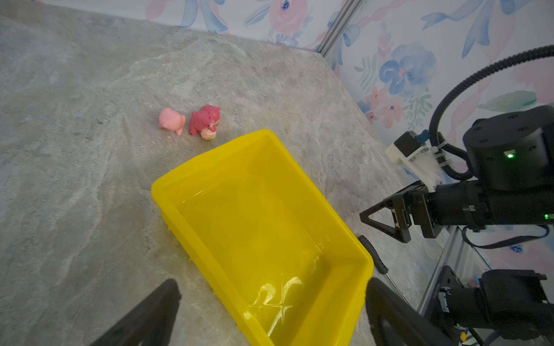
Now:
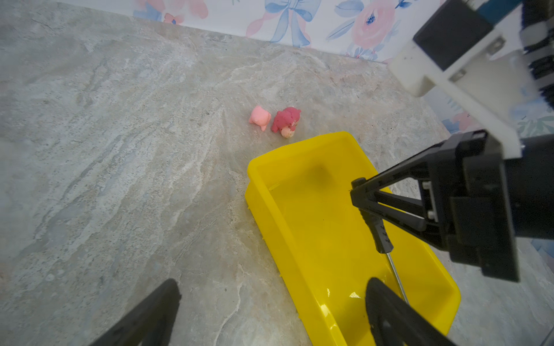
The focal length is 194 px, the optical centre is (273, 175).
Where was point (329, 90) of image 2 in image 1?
[253, 81]
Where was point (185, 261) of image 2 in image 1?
[88, 317]
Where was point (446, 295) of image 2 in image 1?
[363, 265]
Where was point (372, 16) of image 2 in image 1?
[286, 1]
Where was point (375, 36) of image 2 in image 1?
[293, 22]
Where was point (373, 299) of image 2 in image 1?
on the gripper
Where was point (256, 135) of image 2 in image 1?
[171, 141]
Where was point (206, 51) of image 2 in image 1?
[88, 39]
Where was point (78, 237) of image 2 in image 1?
out of view
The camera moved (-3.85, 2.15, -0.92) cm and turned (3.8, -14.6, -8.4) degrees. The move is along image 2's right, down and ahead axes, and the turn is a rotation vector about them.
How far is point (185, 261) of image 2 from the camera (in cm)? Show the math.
Match in image 1: (88, 317)
Lens distortion: small, but non-square pixels can throw off triangulation
Estimated depth ≈ 21.9 cm
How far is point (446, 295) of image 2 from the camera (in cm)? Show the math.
Match in image 1: (363, 265)
Lens distortion: small, but non-square pixels can throw off triangulation
Estimated depth ≈ 23.1 cm
